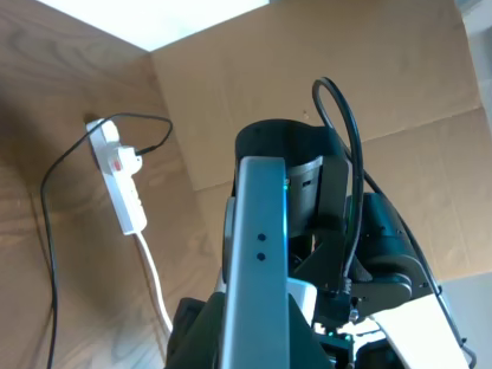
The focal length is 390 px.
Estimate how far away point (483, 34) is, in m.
3.54
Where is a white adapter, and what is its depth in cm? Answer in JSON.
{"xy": [118, 160], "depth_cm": 64.9}
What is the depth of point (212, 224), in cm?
115.0
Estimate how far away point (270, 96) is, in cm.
101.8
